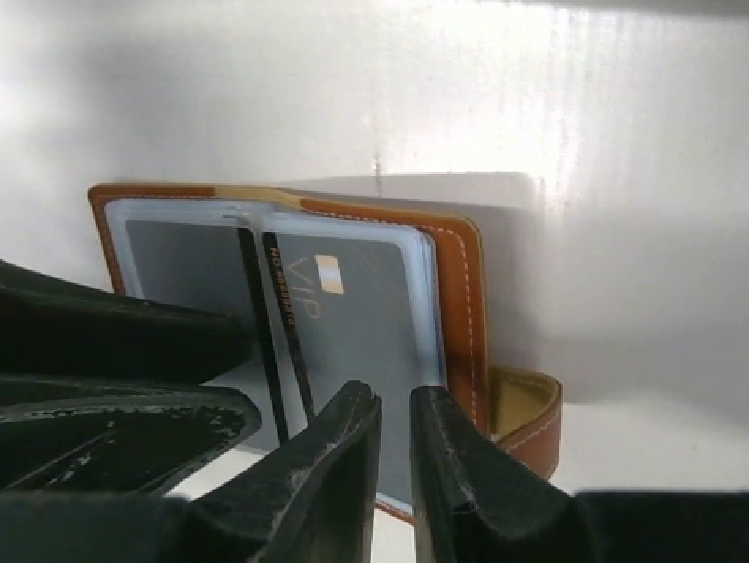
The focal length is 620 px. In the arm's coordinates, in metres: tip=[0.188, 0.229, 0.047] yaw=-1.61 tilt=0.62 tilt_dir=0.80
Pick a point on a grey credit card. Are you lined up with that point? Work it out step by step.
Grey credit card: at (350, 301)
Where the gripper would land if it went straight down: (426, 359)
Gap right in the image ≈ -0.024 m
Gap up in the image ≈ 0.011 m
Image right, in the arm's axes = (cos(yaw), sin(yaw)) = (cos(-1.61), sin(-1.61)) = (-0.039, -0.999)
Image up, in the arm's axes = (-sin(yaw), cos(yaw)) = (0.999, -0.039)
Move = gap right × image right + gap up × image up = -0.024 × (-0.039, -0.999) + 0.011 × (0.999, -0.039) = (0.012, 0.024) m
Goal = tip + move = (0.188, 0.229) + (0.012, 0.024) = (0.200, 0.253) m
Distance to move = √(0.012² + 0.024²) = 0.027 m
Lined up (within 0.02 m)? 0.027 ≥ 0.02, so no
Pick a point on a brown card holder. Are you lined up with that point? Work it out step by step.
Brown card holder: at (514, 407)
Where the gripper would land if it went straight down: (426, 359)
Gap right in the image ≈ 0.023 m
Gap up in the image ≈ -0.010 m
Image right, in the arm's axes = (cos(yaw), sin(yaw)) = (cos(-1.61), sin(-1.61)) = (-0.039, -0.999)
Image up, in the arm's axes = (-sin(yaw), cos(yaw)) = (0.999, -0.039)
Move = gap right × image right + gap up × image up = 0.023 × (-0.039, -0.999) + (-0.010) × (0.999, -0.039) = (-0.011, -0.023) m
Goal = tip + move = (0.188, 0.229) + (-0.011, -0.023) = (0.177, 0.206) m
Distance to move = √((-0.011)² + (-0.023)²) = 0.025 m
Lined up (within 0.02 m)? 0.025 ≥ 0.02, so no
